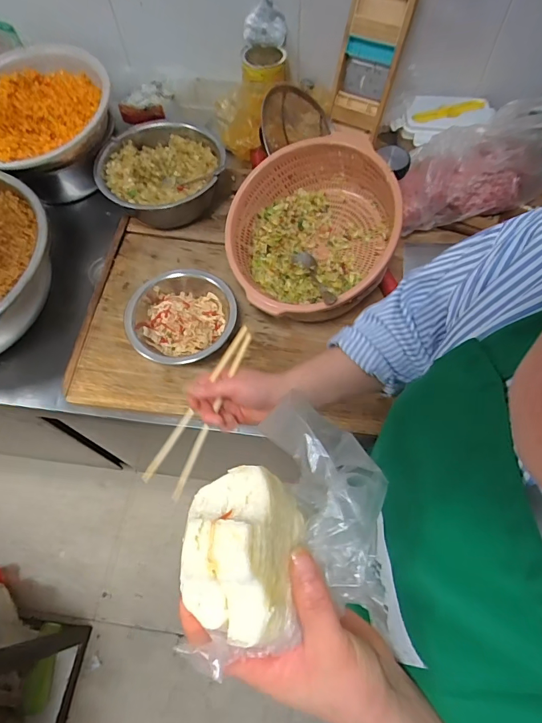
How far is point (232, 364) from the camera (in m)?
0.458
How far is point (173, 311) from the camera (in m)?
0.677
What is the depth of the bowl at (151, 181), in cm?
85.8
